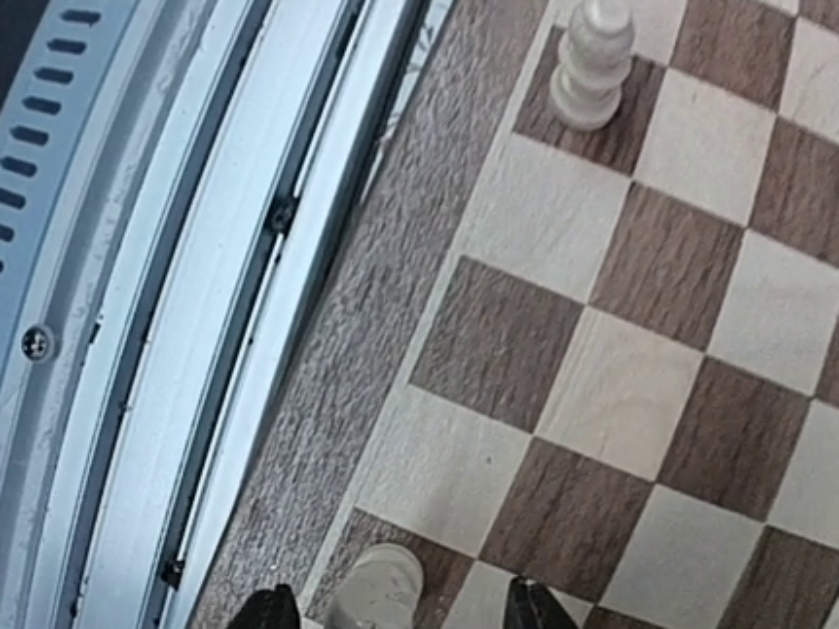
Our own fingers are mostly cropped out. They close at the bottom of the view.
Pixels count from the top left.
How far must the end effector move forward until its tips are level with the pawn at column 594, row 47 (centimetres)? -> Roughly 5.5 cm ahead of the tips.
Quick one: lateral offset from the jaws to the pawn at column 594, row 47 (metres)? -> 0.036 m right, roughly.
